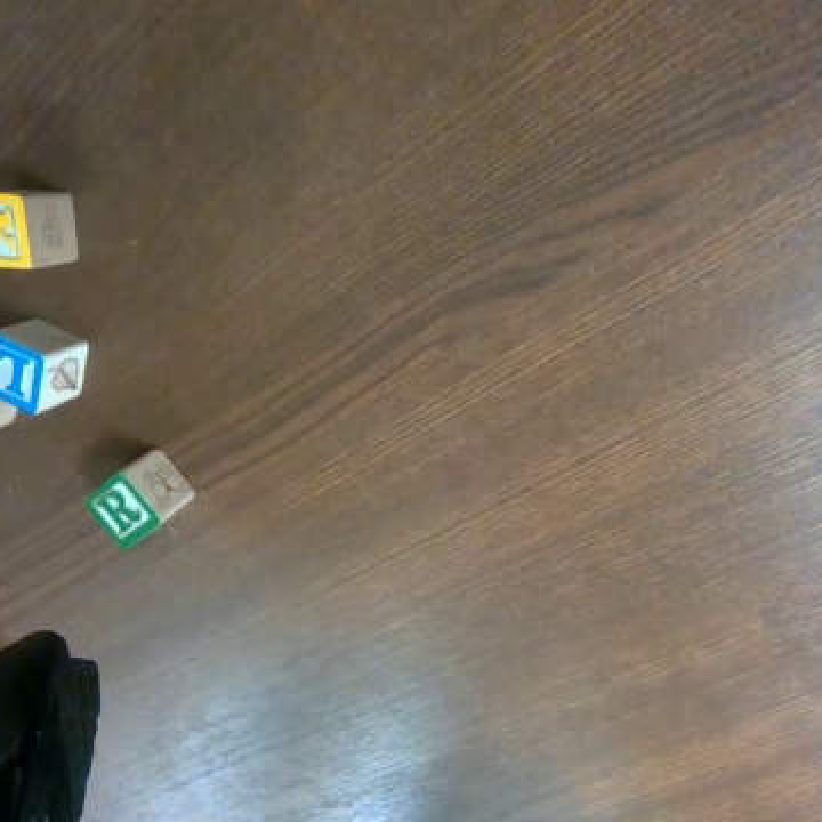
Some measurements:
Relative to the camera, the cube at 140,498 sits at a depth of 33.7 cm.
From the image, the width of the cube at 140,498 is estimated at 3.0 cm.
The overall length of the cube at 140,498 works out to 4.3 cm.
